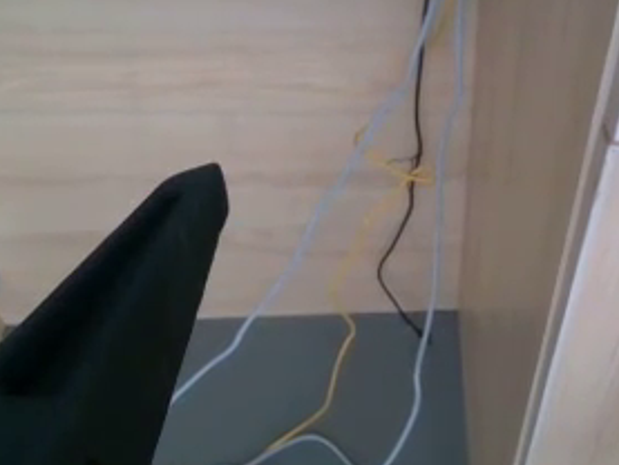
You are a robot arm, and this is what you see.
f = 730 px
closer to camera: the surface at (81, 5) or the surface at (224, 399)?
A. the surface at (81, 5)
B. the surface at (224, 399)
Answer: A. the surface at (81, 5)
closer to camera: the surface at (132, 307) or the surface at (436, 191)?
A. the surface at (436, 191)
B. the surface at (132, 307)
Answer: B. the surface at (132, 307)
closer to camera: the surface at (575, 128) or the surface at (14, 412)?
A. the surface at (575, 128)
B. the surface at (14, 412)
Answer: B. the surface at (14, 412)
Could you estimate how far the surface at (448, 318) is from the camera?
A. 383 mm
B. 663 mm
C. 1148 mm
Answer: C. 1148 mm
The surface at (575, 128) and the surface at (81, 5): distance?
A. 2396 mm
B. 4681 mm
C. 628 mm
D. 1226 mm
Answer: C. 628 mm
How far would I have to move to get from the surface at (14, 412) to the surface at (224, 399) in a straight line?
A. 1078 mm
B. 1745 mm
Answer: A. 1078 mm
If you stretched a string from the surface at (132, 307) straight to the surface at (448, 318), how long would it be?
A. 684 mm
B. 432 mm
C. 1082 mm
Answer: C. 1082 mm
